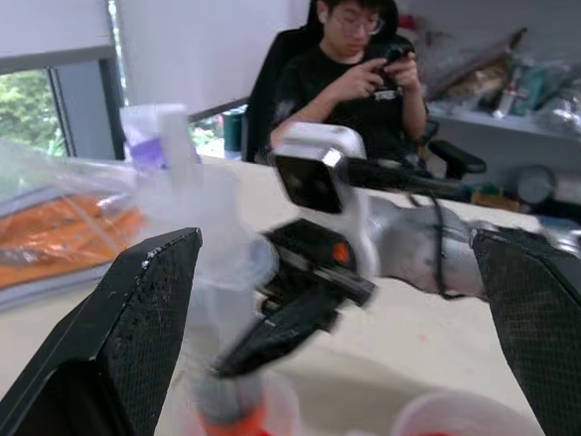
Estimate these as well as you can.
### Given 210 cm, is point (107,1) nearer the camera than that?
Yes.

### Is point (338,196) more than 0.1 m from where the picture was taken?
Yes.

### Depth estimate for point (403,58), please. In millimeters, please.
937 mm.

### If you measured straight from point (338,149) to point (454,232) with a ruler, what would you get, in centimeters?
approx 12.2 cm

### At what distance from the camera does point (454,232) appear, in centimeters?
Approximately 27.6 cm.

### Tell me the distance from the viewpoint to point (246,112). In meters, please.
The camera is 1.285 m from point (246,112).

